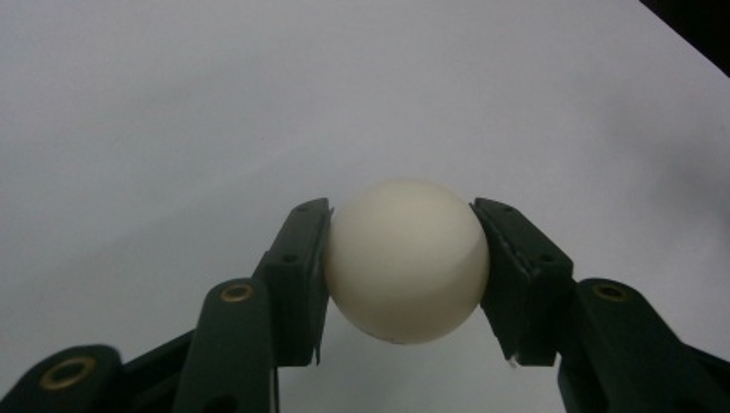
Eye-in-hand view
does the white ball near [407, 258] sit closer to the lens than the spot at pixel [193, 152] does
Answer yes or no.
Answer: Yes
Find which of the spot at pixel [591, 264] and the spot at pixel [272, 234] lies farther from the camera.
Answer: The spot at pixel [591, 264]
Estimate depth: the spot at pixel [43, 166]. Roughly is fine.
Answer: ~15 centimetres
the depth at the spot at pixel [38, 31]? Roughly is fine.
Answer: ~17 centimetres
